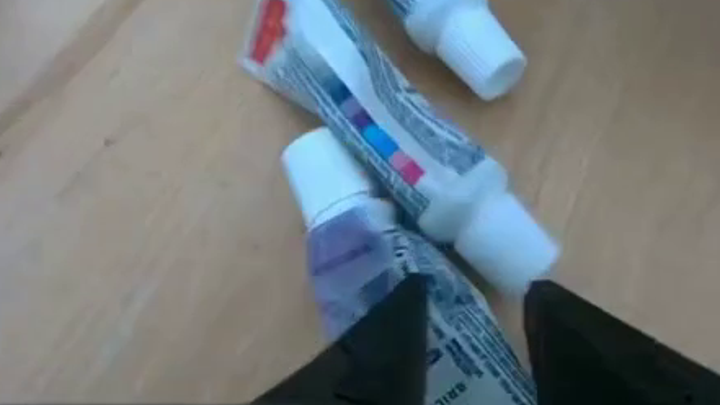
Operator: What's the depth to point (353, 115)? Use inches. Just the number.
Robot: 4.0
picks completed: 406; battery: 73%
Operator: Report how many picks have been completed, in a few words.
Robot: 406 picks
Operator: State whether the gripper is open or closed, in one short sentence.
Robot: The gripper is open.
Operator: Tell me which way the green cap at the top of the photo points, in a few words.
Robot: That cap is white, not green.
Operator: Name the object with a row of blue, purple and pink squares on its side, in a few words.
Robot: A small squeeze tube.
